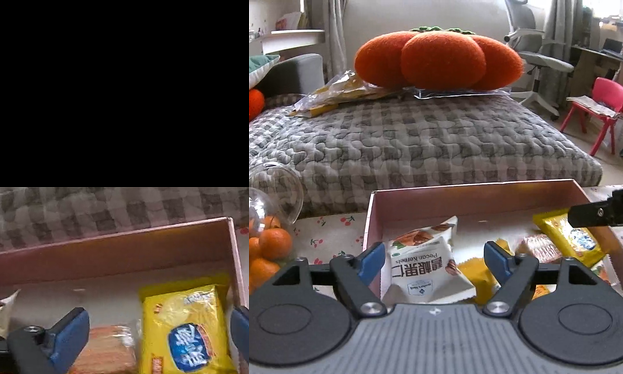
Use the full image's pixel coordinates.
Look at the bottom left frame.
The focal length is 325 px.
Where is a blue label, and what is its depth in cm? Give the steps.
Pixel: (188, 340)
Edges: (170, 356), (205, 340)
Size in the image = sqrt((205 - 170)^2 + (356 - 340)^2) = 38 px
Actual size: about 2.3 cm
Distance = focal length * actual size / size in the image = 325 * 2.3 / 38 = 19.7 cm
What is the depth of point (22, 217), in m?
0.281
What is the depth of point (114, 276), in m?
0.253
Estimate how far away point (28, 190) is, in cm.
28.0
